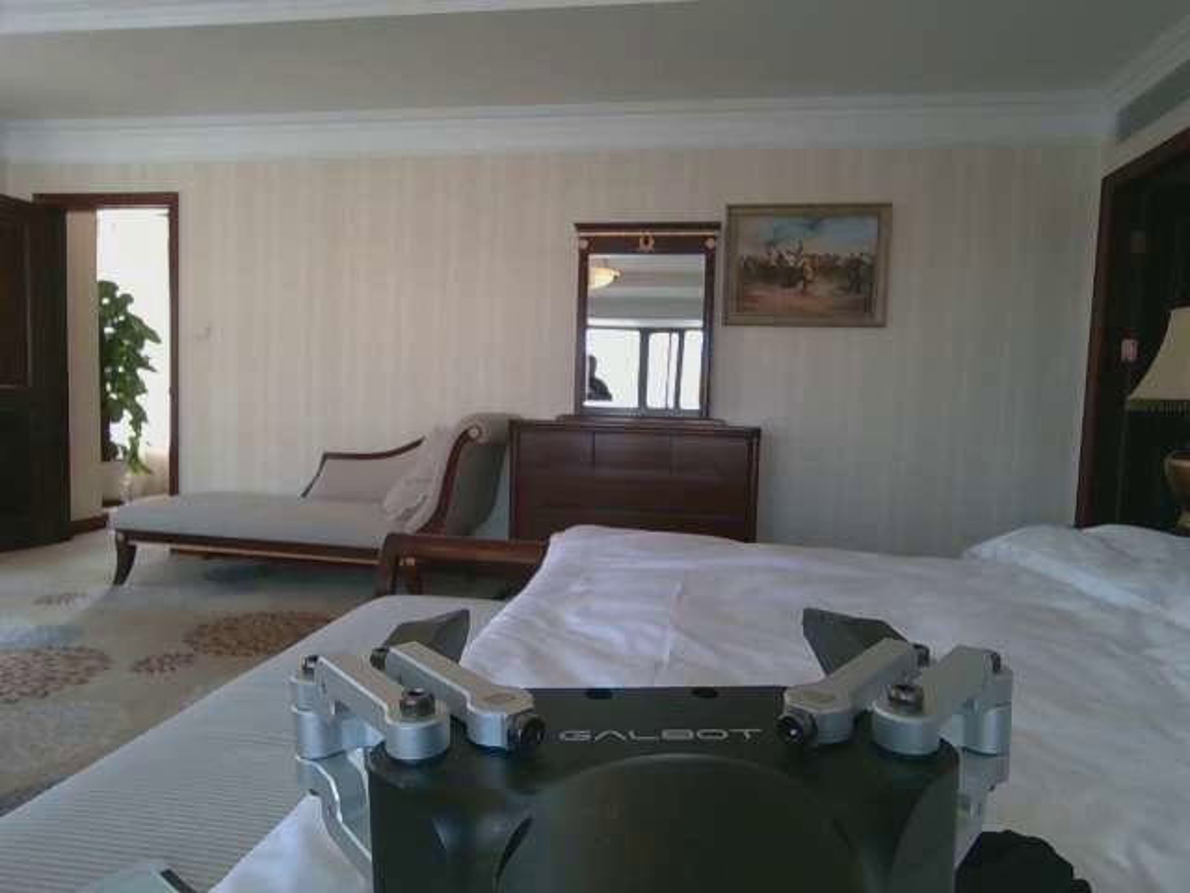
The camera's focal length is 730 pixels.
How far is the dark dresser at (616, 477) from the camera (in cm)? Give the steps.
True size ≈ 112.6 cm
Opposite edges: (509, 477), (755, 479)
Apparent size = √((755 - 509)² + (479 - 477)²) = 246 px
Depth = focal length · true size / apparent size = 730 · 112.6 / 246 = 334.1 cm
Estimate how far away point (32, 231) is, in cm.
410.4
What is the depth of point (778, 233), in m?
3.628
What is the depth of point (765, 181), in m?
3.634
